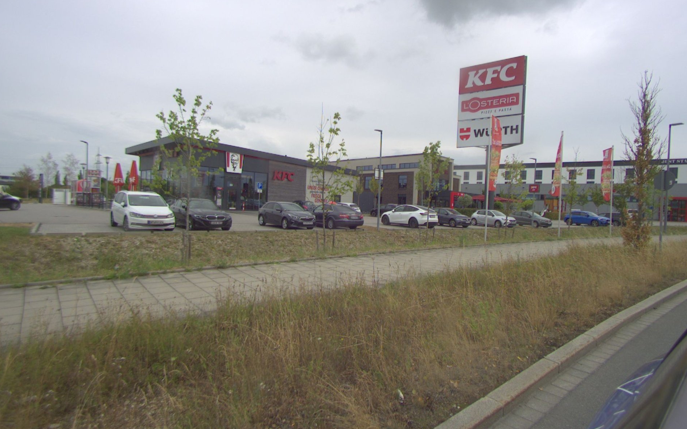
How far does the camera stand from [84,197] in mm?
33026

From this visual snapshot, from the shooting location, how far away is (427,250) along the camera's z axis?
10.9 metres

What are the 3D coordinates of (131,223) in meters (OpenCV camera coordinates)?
(-8.36, 0.33, 14.10)

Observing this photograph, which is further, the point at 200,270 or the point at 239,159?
the point at 239,159

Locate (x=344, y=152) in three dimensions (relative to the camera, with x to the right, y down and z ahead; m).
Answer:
(0.03, -2.25, 13.50)

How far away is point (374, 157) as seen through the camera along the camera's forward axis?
6568cm

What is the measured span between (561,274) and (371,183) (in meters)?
38.1

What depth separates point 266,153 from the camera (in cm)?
3887

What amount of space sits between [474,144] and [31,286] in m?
48.6

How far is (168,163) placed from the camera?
1044 cm

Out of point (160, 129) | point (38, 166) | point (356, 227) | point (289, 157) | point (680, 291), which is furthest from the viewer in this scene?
point (38, 166)

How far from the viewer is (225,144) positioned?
116 ft

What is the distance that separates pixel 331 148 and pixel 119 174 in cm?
3049

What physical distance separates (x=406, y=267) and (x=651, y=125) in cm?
837

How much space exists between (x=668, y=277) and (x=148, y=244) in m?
15.1

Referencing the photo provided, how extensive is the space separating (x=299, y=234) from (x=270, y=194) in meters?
23.3

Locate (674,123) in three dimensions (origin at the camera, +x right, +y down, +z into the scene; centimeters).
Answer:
(2188, -578, 2397)

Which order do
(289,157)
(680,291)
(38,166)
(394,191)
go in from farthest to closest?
(38,166) > (394,191) > (289,157) > (680,291)

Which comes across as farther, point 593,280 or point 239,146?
point 239,146

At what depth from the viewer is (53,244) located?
452 inches

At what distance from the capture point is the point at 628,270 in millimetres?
8111

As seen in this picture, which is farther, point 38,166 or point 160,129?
point 38,166

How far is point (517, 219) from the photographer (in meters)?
30.0
